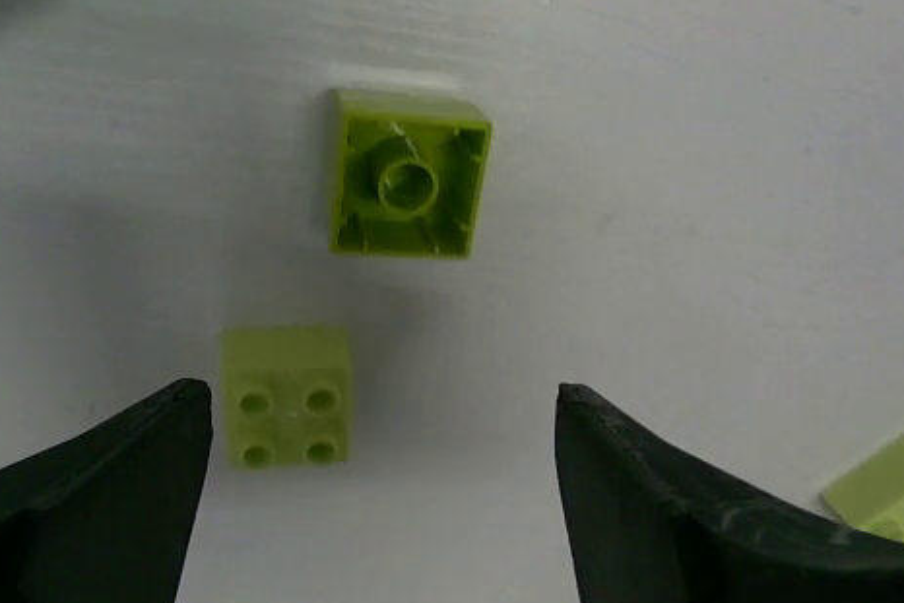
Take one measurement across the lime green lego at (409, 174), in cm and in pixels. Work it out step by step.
Real size ≈ 3.1 cm
Edges: (336, 171), (482, 178)
Size in the image = √((482 − 336)² + (178 − 171)²) = 146 px
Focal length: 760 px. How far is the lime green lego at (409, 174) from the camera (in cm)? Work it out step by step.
Depth = focal length × real size / size in the image = 760 × 3.1 / 146 = 16.1 cm
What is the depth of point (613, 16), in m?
0.17
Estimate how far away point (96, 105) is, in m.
0.16
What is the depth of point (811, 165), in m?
0.20
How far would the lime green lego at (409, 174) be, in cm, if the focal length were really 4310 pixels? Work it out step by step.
Depth = focal length × real size / size in the image = 4310 × 3.1 / 146 = 91.5 cm
